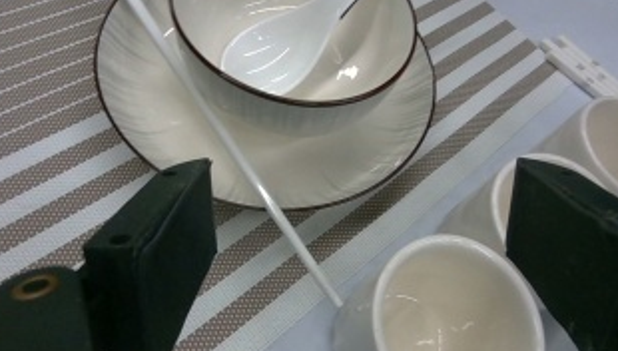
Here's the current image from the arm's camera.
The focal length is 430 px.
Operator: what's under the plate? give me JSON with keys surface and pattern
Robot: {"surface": "placemat", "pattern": "striped"}
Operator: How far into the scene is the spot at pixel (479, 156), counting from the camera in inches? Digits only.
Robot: 10.5
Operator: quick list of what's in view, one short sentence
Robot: A plate, a bowl, a spoon, a thin white stick, white cups and a striped mat are in view.
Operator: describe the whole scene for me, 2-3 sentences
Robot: A place setting is laid out on a striped brown and white mat, with a bowl holding a spoon sitting on a dark-rimmed plate. A thin white stick lies across the plate, and a row of white cups stands at the lower right. Dark gripper fingers show at the left and right edges.
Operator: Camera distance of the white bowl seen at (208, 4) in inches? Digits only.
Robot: 8.6
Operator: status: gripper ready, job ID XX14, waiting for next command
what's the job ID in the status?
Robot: Job ID XX14
